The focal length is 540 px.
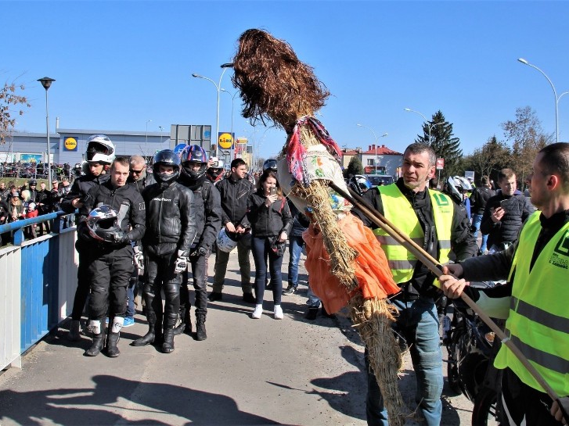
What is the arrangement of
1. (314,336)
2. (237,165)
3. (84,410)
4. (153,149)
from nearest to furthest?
1. (84,410)
2. (314,336)
3. (237,165)
4. (153,149)

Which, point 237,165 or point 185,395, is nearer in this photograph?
point 185,395

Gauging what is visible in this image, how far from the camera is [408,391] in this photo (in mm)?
4895

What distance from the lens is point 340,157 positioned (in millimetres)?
3443

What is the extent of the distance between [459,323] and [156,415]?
2712 mm

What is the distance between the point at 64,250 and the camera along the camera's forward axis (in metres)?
6.24

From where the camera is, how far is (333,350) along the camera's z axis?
5993 millimetres

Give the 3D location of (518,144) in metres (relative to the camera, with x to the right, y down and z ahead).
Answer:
(18.35, -5.34, 41.57)

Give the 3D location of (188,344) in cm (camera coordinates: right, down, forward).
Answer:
(-107, 147, 605)

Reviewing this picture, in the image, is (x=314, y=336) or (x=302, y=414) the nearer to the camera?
(x=302, y=414)

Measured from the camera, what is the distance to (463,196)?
12980 mm

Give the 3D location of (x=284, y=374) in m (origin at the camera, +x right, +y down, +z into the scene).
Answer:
(0.00, 1.56, 5.21)

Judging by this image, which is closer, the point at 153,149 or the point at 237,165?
the point at 237,165

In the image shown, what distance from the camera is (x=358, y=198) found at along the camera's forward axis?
3200mm

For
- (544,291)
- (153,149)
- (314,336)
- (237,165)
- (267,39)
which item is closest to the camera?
(544,291)

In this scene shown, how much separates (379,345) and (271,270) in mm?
4374

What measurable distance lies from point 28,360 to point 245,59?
148 inches

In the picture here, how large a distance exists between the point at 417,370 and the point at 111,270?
3418 mm

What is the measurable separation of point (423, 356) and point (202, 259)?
3.51m

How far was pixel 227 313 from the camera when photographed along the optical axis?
7.45m

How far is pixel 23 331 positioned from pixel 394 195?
146 inches

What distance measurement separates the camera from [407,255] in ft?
11.8

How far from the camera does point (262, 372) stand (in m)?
5.24
